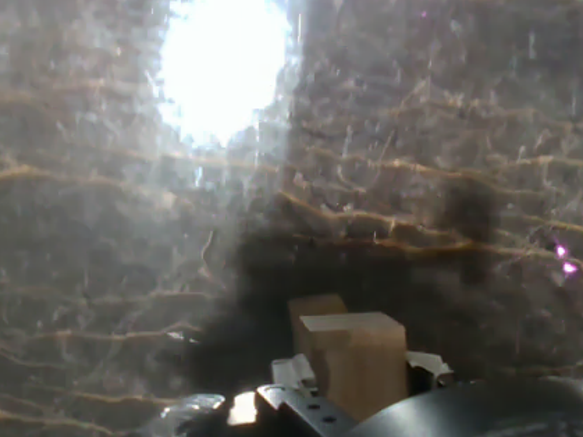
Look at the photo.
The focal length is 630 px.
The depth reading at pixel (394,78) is 36 cm.
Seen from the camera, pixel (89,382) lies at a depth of 35 cm.
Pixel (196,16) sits 34 cm from the camera.
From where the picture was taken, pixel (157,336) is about 35 cm away.
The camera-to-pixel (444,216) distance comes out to 37 cm.
